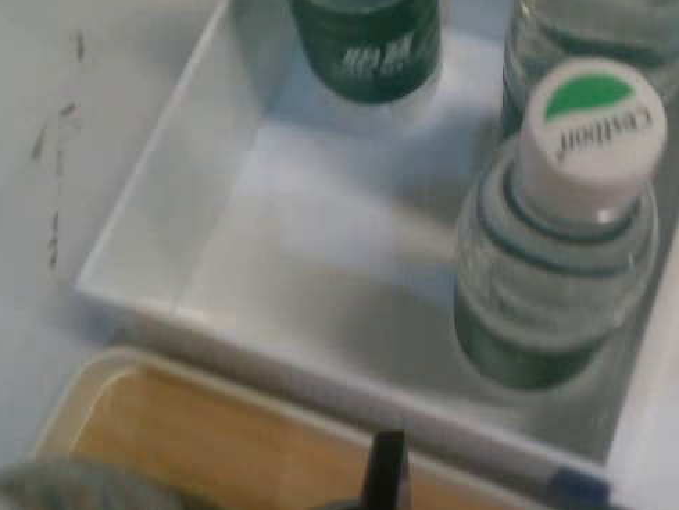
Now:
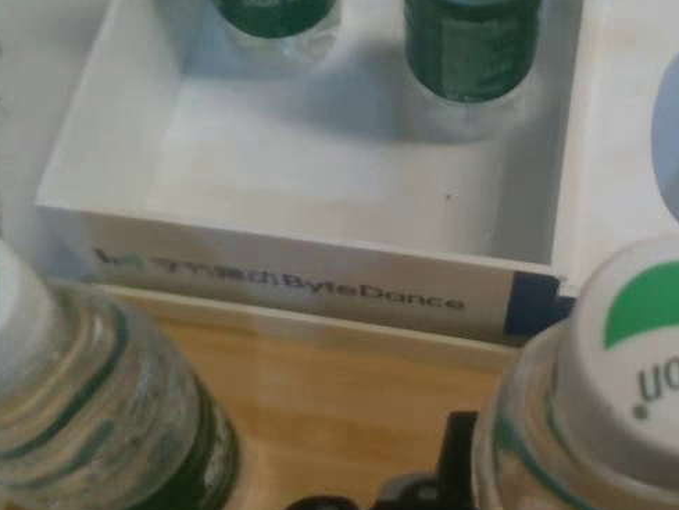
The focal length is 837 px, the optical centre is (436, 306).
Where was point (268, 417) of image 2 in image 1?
out of view
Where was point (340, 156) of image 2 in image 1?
[412, 236]
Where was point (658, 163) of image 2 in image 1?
out of view
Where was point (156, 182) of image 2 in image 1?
[216, 232]
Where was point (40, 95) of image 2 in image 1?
[116, 110]
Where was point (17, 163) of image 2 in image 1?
[81, 184]
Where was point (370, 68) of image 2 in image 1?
[461, 139]
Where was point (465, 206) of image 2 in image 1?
hidden
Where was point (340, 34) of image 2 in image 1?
[438, 93]
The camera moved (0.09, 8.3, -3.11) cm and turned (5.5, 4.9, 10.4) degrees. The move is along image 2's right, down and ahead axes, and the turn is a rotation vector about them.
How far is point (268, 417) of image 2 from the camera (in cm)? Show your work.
Same point in image 1: out of view, so can't triangulate
Depth ≈ 35.6 cm
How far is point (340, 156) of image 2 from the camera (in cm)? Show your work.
Same point in image 1: (412, 236)
Lens distortion: small
Corrected for the turn = (412, 236) rotated by (-5.5, -4.9, -10.4) degrees = (336, 328)
Shift in y = 328 − 156 = 172 px
Pixels from centre = 328 − 306 = 22 px
Depth = (focal length × move down − pixels from centre × move ahead) / shift = (837 × 8.3 − 22 × (-3.11)) / 172 = (6947.1 − (-68.42)) / 172 = 7015.52 / 172 = 40.8 cm
